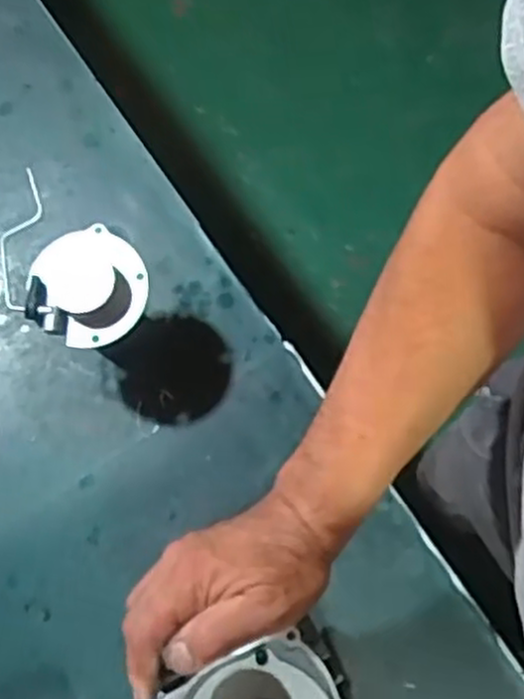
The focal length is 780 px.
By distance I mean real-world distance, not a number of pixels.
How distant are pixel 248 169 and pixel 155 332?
0.921 metres

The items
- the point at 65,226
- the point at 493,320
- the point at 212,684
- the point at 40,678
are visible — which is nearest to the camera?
the point at 493,320

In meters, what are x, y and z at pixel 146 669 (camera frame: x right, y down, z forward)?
(-0.066, 0.182, 0.439)

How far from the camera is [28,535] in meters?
0.672

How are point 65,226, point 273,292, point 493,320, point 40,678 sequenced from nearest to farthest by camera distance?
1. point 493,320
2. point 40,678
3. point 65,226
4. point 273,292

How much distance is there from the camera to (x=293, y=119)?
1.567 m

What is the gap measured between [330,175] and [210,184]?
243 mm

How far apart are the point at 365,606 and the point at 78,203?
458mm

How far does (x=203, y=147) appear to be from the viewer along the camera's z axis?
1.579 m

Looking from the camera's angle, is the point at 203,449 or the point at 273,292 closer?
the point at 203,449

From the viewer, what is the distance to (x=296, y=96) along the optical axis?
5.311ft

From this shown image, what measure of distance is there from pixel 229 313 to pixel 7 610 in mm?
326

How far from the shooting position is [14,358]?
0.713 metres

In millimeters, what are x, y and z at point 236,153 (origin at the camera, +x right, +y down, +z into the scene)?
(-52, -394, 1566)

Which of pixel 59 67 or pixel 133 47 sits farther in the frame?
pixel 133 47

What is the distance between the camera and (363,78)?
4.939 feet

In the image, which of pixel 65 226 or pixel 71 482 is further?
pixel 65 226

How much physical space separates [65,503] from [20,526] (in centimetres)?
4.5

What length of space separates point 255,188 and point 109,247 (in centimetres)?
98.6

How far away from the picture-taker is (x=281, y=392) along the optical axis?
2.292 ft

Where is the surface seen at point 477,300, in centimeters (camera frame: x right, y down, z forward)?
(10.6, -2.4, 39.7)

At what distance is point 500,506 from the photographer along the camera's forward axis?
605 mm

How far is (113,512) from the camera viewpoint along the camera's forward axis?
676 millimetres
